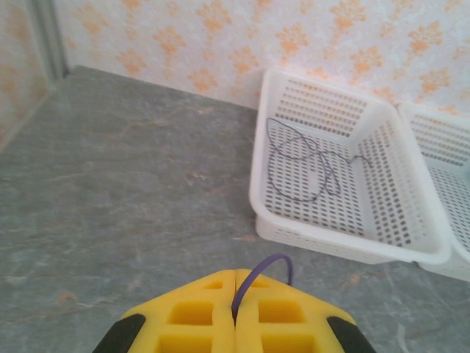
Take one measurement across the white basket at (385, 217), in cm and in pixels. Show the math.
True size ≈ 27.3 cm
Edge pixels: (254, 149), (436, 192)
Size in pixels = √((436 − 254)² + (192 − 149)²) = 187 px
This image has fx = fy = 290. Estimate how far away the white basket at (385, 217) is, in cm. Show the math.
Depth = focal length × true size / size in pixels = 290 × 27.3 / 187 = 42.3 cm
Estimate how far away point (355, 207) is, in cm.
50.0
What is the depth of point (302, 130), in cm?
59.7
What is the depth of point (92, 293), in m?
0.330
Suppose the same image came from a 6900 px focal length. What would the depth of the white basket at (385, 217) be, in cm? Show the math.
Depth = focal length × true size / size in pixels = 6900 × 27.3 / 187 = 1007.3 cm
